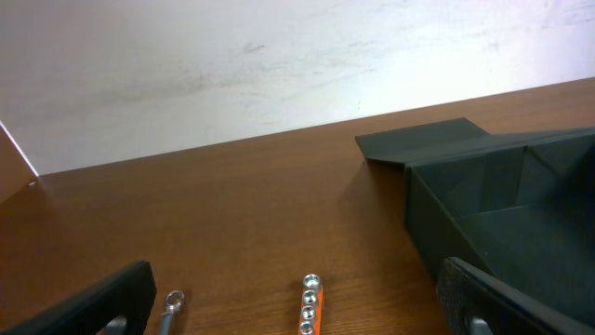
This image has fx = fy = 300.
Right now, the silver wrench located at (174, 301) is 26.1 cm from the gripper tips.
